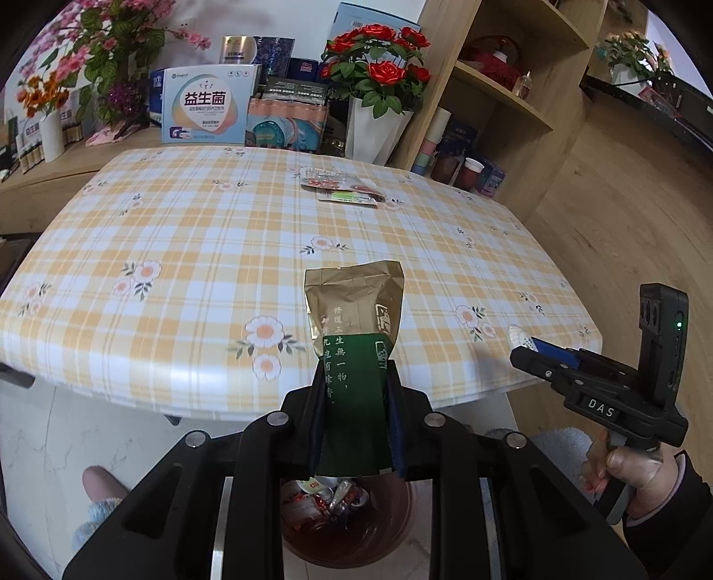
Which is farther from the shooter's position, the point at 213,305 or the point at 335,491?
the point at 335,491

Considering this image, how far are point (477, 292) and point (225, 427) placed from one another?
663 mm

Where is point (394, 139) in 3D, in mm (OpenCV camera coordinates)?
(108, -423, 651)

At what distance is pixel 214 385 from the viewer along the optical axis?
0.22 m

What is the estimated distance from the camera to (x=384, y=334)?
11.9 cm

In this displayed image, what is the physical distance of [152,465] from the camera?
0.45m

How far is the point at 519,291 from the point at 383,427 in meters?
0.48

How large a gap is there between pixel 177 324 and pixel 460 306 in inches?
14.22

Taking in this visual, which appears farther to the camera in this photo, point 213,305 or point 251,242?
point 251,242

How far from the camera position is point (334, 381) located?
10.7cm

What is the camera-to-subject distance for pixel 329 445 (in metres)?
0.10

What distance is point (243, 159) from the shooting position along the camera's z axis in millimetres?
505

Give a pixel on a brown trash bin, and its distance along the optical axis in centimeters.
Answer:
(392, 531), 35.5 centimeters

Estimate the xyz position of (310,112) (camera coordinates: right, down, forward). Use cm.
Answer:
(-10.6, -43.9, 54.2)

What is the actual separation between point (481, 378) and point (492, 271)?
0.25m

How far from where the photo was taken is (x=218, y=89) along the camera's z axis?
0.50m

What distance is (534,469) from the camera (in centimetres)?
5.0

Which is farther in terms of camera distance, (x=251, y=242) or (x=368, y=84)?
(x=368, y=84)
